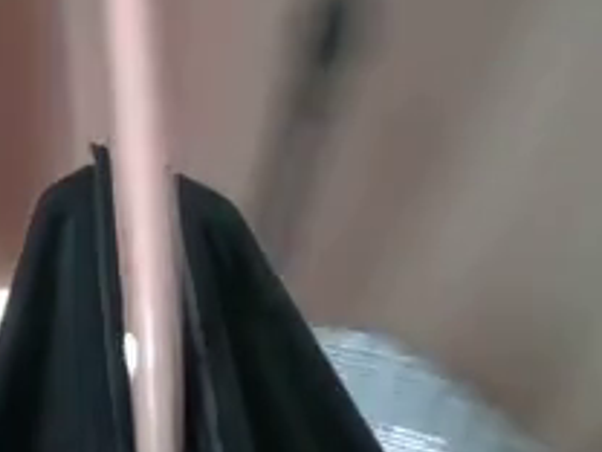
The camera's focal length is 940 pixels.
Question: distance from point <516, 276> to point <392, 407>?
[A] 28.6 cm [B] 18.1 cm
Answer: [A]

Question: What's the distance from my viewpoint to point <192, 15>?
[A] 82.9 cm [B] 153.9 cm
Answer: [A]

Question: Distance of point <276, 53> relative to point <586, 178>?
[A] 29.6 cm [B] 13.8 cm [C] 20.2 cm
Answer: [A]

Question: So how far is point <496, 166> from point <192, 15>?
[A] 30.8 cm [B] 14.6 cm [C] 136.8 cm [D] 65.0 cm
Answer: [A]

